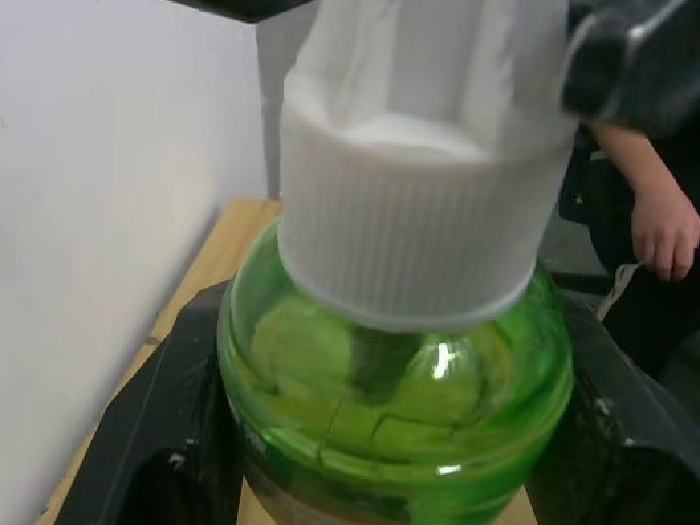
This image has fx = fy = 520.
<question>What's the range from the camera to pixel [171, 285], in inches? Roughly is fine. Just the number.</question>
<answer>18</answer>
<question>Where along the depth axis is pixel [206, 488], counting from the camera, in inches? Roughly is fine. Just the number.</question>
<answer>2</answer>
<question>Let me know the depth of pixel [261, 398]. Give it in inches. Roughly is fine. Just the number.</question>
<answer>2</answer>
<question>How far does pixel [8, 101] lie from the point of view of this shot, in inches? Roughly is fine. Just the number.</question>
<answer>10</answer>
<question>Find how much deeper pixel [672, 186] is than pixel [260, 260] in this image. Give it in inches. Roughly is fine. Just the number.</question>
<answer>26</answer>
